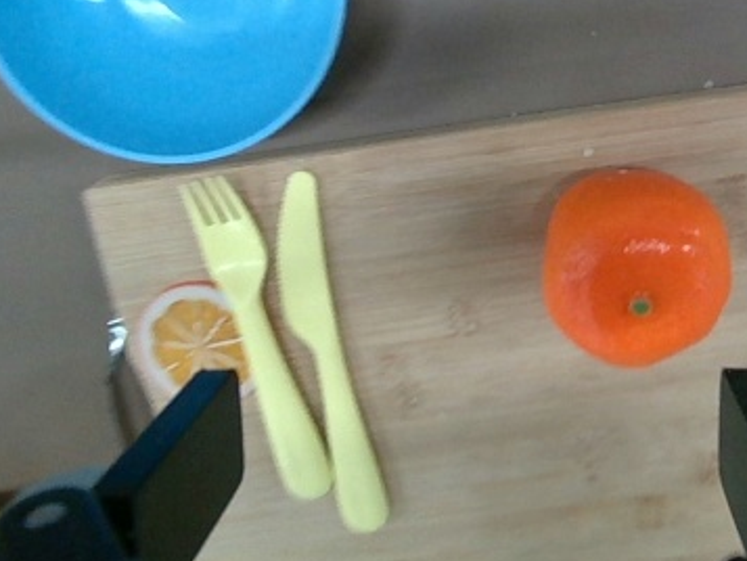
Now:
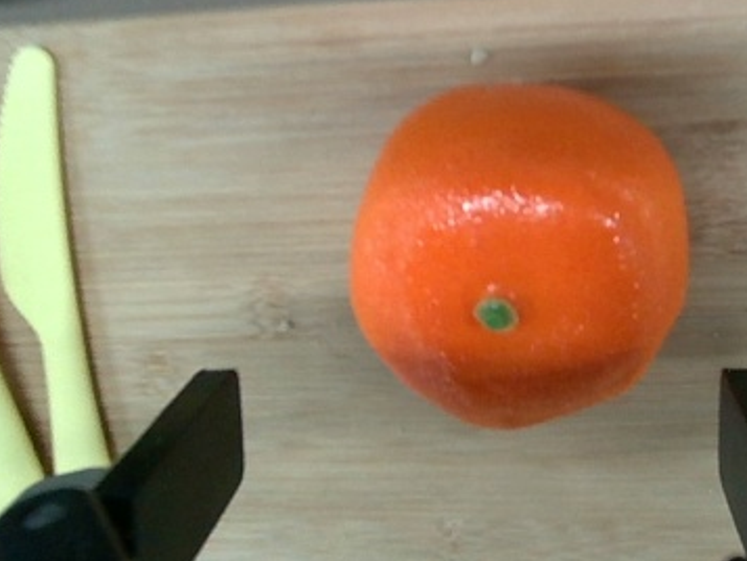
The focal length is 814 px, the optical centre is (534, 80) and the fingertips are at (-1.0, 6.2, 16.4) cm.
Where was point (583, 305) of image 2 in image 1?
[684, 298]
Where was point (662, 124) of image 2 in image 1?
[700, 180]
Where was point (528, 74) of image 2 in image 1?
[619, 159]
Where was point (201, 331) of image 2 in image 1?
[418, 336]
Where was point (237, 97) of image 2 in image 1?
[436, 189]
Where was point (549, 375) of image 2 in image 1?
[668, 335]
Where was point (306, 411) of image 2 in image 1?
[488, 377]
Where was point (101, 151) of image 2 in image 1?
[348, 231]
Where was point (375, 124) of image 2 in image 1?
[526, 198]
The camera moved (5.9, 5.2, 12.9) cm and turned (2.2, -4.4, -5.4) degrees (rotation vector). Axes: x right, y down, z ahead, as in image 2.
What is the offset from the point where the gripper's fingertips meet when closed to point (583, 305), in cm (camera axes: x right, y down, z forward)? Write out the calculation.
Same point in image 1: (684, 298)
Lens distortion: small
Corrected for the turn = (684, 298) rotated by (-2.2, 4.4, 5.4) degrees = (728, 352)
Disparity in x = 728 − 583 = 145 px
Pixels from centre = 728 − 534 = 194 px
Depth = (focal length × move right − pixels from centre × move ahead) ÷ disparity = (814 × 5.9 − 194 × 12.9) ÷ 145 = (4802.6 − 2502.6) ÷ 145 = 2300 ÷ 145 = 15.9 cm
Right of the camera = (x − centre x) × depth ÷ focal length = (583 − 534) × 15.9 ÷ 814 = 1.0 cm
Down from the camera = (y − centre y) × depth ÷ focal length = (305 − 80) × 15.9 ÷ 814 = 4.4 cm
From the fingertips = (right, down, depth) − fingertips = (1.0, 4.4, 15.9) − (-1.0, 6.2, 16.4) = (2.0, -1.8, -0.5) cm
Is that point where the fingertips would close? no
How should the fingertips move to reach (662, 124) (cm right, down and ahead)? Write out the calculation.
Same point in image 1: (700, 180)
Lens distortion: small
Corrected for the turn = (700, 180) rotated by (-2.2, 4.4, 5.4) degrees = (755, 233)
Disparity in y = 233 − 124 = 109 px
Pixels from centre = 233 − 80 = 153 px
Depth = (focal length × move down − pixels from centre × move ahead) ÷ disparity = (814 × 5.2 − 153 × 12.9) ÷ 109 = (4232.8 − 1973.7) ÷ 109 = 2259.1 ÷ 109 = 20.7 cm
Right of the camera = (x − centre x) × depth ÷ focal length = (662 − 534) × 20.7 ÷ 814 = 3.3 cm
Down from the camera = (y − centre y) × depth ÷ focal length = (124 − 80) × 20.7 ÷ 814 = 1.1 cm
From the fingertips = (right, down, depth) − fingertips = (3.3, 1.1, 20.7) − (-1.0, 6.2, 16.4) = (4.3, -5.1, 4.3) cm
Is that point where the fingertips would close? no
